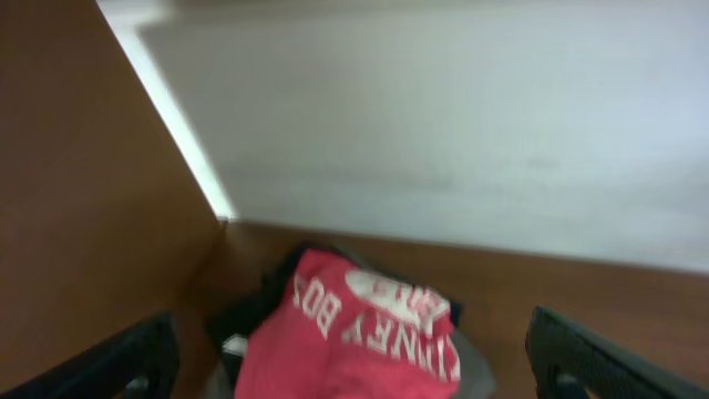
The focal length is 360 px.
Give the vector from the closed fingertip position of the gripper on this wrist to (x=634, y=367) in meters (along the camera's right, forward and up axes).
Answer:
(0.050, -0.033, 0.004)

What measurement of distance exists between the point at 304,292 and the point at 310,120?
232 millimetres

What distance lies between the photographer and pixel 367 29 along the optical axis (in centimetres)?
39.0

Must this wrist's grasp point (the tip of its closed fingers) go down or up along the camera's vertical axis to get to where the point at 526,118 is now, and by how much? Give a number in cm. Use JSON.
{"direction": "up", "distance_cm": 12.8}

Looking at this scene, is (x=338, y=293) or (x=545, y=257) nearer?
(x=338, y=293)

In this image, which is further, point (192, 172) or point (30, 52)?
point (192, 172)

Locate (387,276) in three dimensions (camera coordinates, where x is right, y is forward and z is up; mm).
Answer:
(49, 556, -117)

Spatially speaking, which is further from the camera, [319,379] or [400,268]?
[400,268]

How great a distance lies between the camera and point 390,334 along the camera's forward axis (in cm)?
36.1

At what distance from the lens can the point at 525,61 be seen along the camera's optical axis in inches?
14.52

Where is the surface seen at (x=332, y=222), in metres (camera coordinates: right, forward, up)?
(-0.040, 0.631, -0.038)

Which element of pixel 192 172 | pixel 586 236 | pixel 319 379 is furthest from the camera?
pixel 192 172

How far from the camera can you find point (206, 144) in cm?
58.5

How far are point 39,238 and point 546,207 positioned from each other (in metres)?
0.618

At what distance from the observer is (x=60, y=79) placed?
0.410 metres

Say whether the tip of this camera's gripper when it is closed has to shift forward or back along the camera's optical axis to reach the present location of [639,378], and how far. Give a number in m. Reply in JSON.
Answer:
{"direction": "back", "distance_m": 0.036}

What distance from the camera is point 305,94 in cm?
46.8

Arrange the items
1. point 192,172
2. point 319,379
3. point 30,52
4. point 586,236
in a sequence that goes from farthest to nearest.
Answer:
point 192,172
point 586,236
point 30,52
point 319,379

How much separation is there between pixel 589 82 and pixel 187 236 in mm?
602

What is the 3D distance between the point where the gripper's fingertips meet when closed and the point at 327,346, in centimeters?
28.4

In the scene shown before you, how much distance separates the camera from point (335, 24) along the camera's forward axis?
39.6 cm

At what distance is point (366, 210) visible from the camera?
23.13 inches

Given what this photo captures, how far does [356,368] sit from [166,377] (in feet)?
0.885

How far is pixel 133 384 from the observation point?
3.10 inches

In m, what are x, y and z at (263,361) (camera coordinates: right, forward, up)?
(-0.089, 0.346, -0.156)

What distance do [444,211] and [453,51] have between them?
9.42 inches

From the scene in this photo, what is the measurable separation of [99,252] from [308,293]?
288mm
